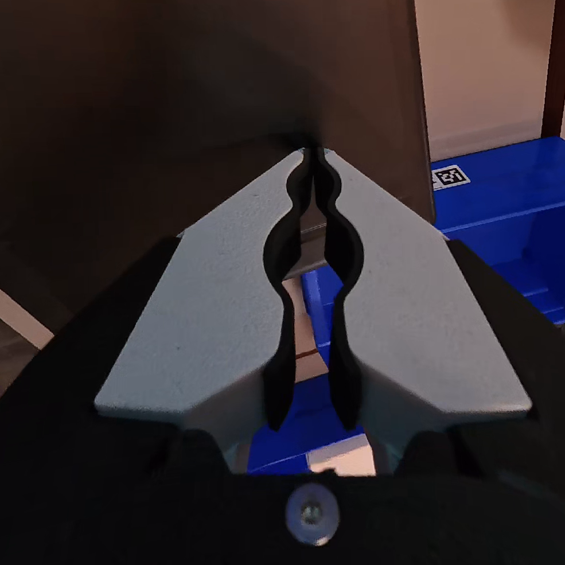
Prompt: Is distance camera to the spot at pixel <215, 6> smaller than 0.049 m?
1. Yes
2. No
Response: 2

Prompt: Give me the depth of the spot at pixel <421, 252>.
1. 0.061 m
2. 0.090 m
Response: 2

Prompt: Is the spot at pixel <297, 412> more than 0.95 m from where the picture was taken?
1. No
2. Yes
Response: 1

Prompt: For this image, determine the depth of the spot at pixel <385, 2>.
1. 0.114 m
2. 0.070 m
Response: 1

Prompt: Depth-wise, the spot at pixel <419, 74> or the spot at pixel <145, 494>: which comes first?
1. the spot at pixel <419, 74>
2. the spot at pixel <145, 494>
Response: 2

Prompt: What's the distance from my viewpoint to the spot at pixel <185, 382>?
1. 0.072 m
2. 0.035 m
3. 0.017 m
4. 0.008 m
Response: 1

